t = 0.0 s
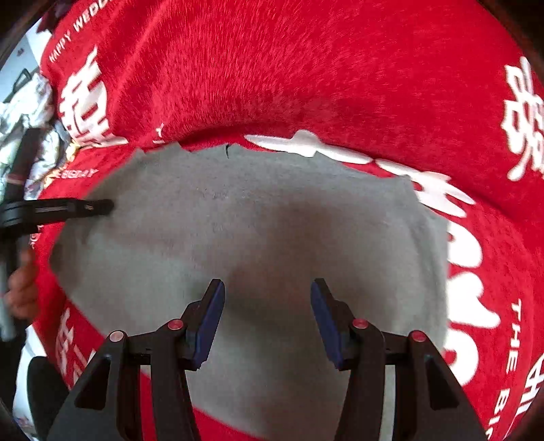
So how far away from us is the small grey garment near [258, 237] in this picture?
The small grey garment near [258, 237] sits about 7.4 inches away.

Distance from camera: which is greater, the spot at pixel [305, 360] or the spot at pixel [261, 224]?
It would be the spot at pixel [261, 224].

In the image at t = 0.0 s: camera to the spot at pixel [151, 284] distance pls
That's 6.8 inches.

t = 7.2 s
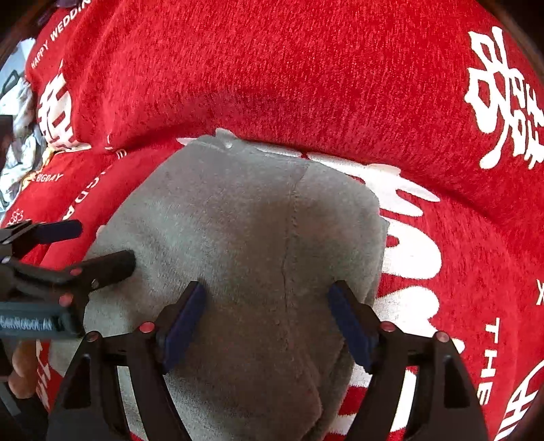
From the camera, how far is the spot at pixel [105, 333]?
3.8 inches from the camera.

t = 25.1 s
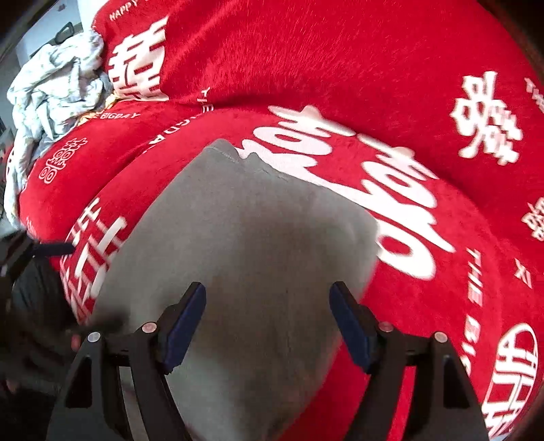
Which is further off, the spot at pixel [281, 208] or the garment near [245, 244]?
The spot at pixel [281, 208].

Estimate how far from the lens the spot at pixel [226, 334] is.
I'd say 5.0 inches.

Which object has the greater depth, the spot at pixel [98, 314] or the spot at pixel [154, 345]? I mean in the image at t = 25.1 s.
The spot at pixel [98, 314] is farther.

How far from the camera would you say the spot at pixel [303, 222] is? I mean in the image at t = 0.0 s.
About 7.6 inches.

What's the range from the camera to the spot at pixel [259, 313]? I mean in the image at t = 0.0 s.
It's about 5.9 inches away.

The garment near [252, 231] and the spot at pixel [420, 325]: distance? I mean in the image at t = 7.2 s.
Roughly 6.1 inches.

